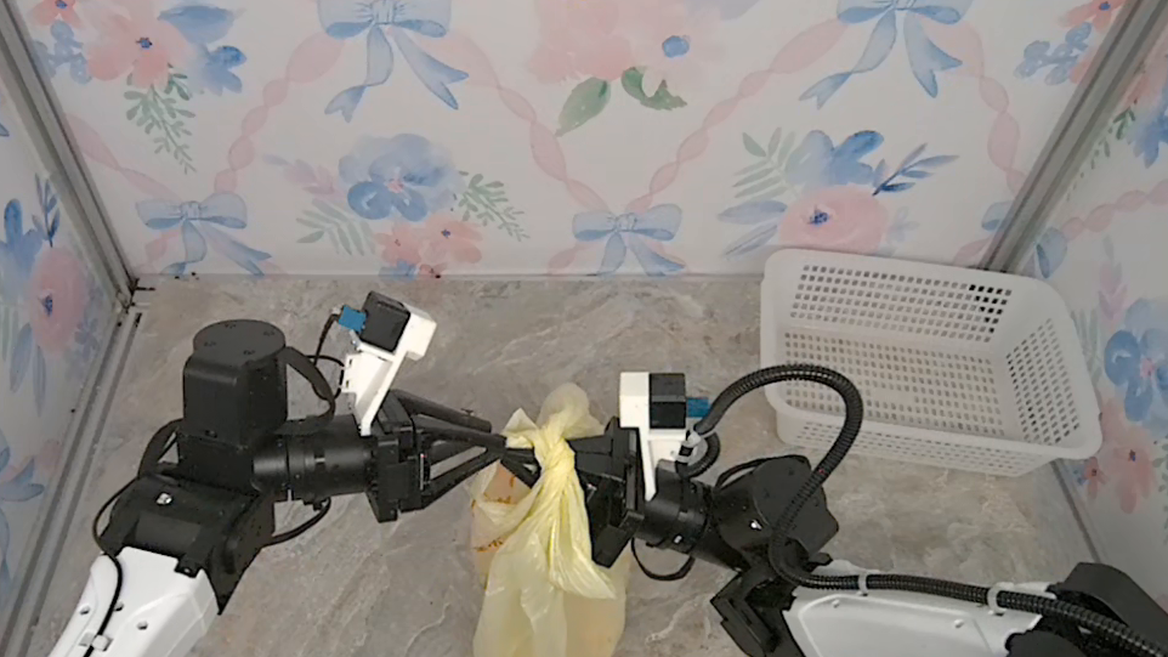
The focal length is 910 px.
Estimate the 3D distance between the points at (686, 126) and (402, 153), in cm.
34.9
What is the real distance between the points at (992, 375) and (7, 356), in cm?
116.6
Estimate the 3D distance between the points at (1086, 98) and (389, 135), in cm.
80.5
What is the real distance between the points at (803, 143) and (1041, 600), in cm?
72.9
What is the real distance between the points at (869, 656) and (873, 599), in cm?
4.0
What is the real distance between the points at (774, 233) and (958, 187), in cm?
23.0
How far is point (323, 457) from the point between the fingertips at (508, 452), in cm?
14.3
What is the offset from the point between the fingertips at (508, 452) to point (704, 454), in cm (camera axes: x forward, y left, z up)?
0.3, -14.9, -0.2
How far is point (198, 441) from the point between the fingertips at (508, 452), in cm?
22.6
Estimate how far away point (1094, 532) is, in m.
1.059
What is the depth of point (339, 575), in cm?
96.5
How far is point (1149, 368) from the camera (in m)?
0.975
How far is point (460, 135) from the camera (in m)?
1.103
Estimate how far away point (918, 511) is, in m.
1.015
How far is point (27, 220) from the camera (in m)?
1.060
